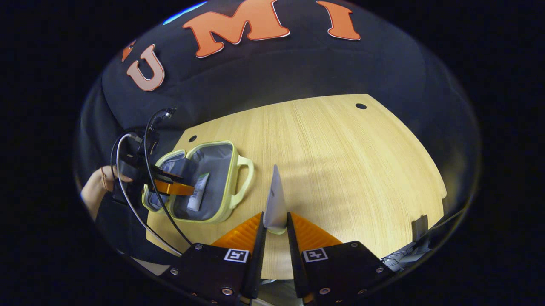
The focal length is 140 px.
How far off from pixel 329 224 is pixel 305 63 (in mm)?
637

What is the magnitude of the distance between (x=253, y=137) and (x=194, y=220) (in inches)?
15.42

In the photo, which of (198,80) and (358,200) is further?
(198,80)

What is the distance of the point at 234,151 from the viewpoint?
1.264 ft

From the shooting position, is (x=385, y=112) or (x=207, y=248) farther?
(x=385, y=112)

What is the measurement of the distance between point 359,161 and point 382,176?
0.092 metres

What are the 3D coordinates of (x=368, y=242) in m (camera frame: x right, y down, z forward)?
(0.219, 0.223, 0.198)

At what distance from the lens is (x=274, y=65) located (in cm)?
44.0

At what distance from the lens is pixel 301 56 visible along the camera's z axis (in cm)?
39.8

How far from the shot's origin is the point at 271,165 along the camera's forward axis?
423 millimetres

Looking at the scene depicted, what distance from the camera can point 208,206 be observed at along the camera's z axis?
0.346 m

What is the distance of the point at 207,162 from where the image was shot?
0.467m

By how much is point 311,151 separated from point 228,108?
0.483 metres

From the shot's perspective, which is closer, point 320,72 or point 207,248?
point 207,248

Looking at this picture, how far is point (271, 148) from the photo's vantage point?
471 mm

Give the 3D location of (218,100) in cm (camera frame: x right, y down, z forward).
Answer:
(-26.5, -31.0, 57.5)

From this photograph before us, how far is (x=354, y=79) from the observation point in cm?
48.7
